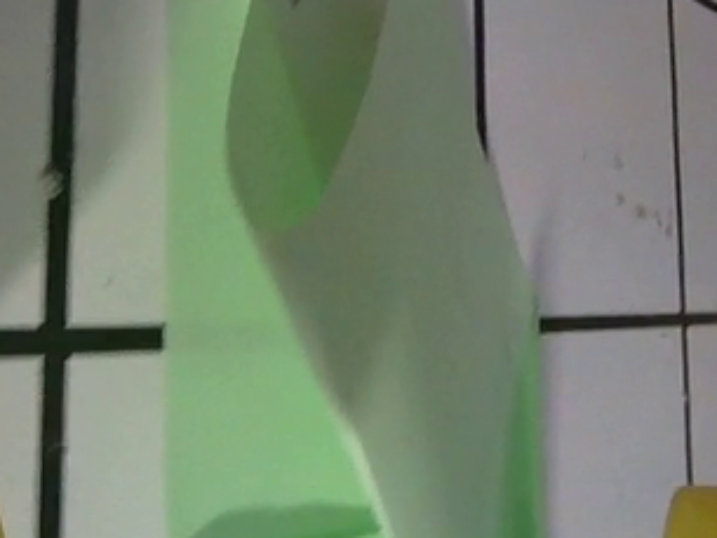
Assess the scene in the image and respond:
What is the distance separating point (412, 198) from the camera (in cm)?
17.6

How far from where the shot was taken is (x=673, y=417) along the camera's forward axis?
263 millimetres

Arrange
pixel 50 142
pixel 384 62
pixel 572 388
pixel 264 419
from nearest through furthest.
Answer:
pixel 50 142, pixel 264 419, pixel 384 62, pixel 572 388

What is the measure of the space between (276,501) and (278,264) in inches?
1.49

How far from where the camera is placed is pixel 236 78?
0.146m

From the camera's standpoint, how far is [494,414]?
193 mm

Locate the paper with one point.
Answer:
(344, 400)

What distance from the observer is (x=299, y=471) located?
0.156 m

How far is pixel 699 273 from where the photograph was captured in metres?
0.282

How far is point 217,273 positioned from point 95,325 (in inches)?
0.90

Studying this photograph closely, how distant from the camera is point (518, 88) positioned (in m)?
0.210

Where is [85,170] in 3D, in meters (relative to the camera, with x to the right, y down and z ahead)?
(-0.038, -0.014, 0.126)

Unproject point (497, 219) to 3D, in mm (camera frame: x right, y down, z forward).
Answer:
(29, -11, 200)

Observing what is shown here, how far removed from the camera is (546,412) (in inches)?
8.40

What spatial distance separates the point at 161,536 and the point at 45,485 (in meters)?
0.021

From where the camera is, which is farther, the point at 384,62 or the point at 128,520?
the point at 384,62

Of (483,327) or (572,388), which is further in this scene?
(572,388)
